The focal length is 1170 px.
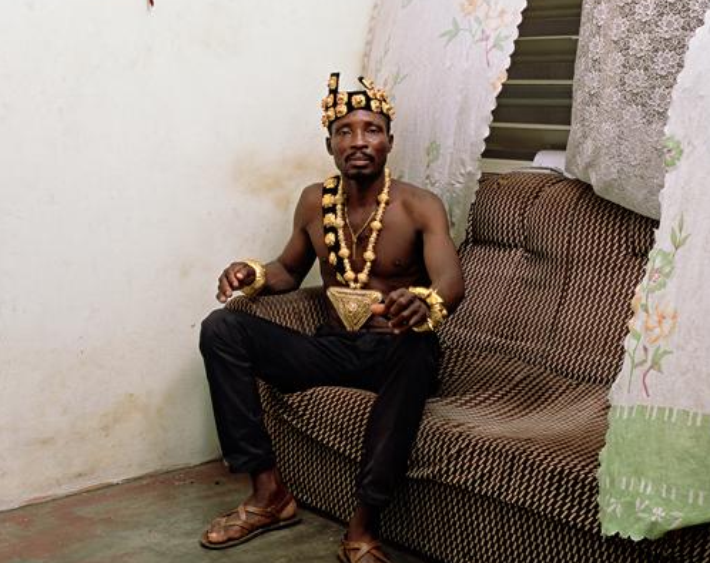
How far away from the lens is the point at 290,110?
4067mm

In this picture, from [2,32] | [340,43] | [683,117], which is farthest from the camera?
[340,43]

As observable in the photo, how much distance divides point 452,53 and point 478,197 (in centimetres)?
49

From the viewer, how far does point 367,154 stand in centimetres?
345

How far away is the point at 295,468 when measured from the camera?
3623 millimetres

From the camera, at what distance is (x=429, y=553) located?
323 centimetres

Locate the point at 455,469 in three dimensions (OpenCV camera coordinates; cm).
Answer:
(26, 48, 306)

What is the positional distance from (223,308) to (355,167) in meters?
0.58

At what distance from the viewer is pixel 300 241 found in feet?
12.2

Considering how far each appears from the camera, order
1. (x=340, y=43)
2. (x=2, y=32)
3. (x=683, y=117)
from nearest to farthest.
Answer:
(x=683, y=117)
(x=2, y=32)
(x=340, y=43)

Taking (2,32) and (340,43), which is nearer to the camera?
(2,32)

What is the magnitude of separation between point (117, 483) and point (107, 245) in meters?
0.78

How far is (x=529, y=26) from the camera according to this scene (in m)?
4.07

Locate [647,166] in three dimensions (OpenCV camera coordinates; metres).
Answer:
(0.84, -0.33, 3.34)

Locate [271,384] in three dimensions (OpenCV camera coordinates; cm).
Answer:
(-25, 30, 350)

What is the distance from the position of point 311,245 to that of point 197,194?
450mm

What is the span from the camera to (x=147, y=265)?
12.5 ft

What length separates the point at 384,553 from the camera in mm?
3233

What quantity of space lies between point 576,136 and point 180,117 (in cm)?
127

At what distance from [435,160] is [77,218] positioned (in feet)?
3.85

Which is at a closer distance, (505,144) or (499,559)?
(499,559)

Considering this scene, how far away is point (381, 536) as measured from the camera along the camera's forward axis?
133 inches

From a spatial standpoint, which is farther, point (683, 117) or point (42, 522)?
point (42, 522)
